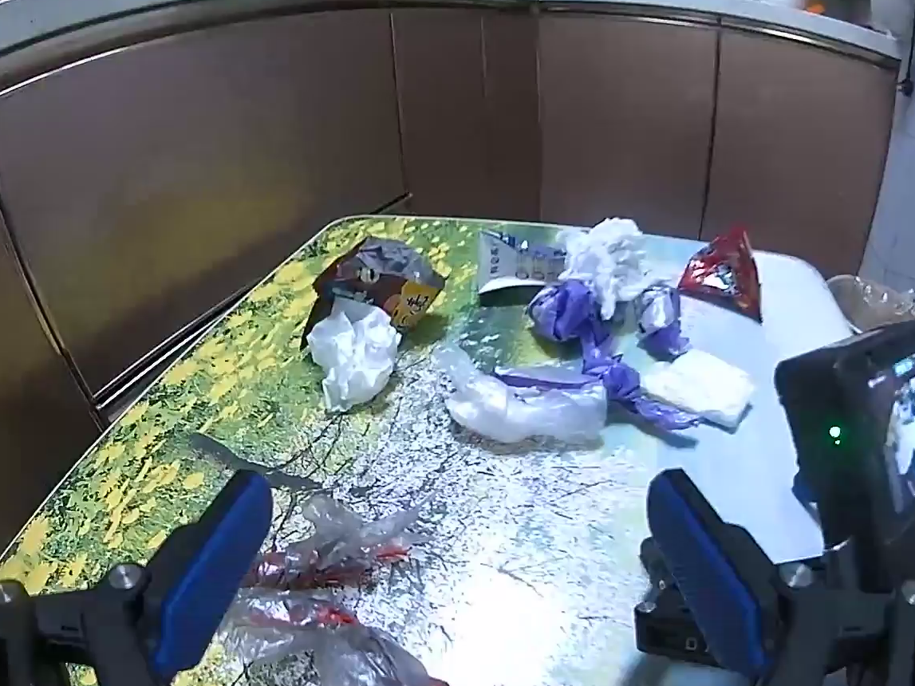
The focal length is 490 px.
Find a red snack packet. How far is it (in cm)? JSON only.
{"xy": [722, 274], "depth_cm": 38.6}
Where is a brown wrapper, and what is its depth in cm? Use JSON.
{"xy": [385, 274], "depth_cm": 34.0}
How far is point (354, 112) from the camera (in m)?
0.607
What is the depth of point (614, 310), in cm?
36.0
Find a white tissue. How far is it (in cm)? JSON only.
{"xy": [354, 345], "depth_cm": 31.7}
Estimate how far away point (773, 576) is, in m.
0.066
